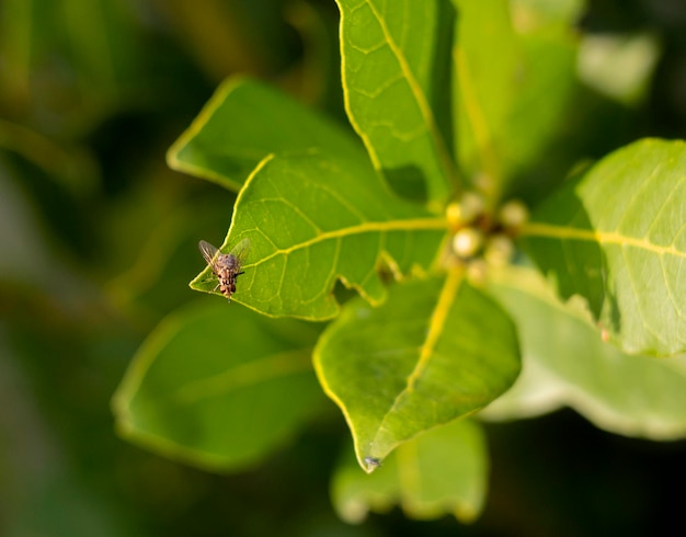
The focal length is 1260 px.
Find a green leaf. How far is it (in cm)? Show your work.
Pixel: (322, 236)
Endpoints: (191, 284), (443, 218)
Span in pixels = sqrt((443 - 191)^2 + (284 - 218)^2) = 260 px
Actual span: about 3.5 cm
Distance = focal length * actual span / span in pixels = 1260 * 3.5 / 260 = 17.0 cm
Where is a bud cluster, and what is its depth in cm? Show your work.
Pixel: (484, 230)
Endpoints: (450, 229), (518, 229)
Span in pixels = 518 - 450 = 68 px
Actual span: about 1.1 cm
Distance = focal length * actual span / span in pixels = 1260 * 1.1 / 68 = 20.4 cm
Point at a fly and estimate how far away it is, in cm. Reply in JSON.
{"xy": [226, 264], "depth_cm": 15.9}
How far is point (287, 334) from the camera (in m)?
0.23
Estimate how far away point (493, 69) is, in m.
0.20
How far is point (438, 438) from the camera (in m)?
0.23
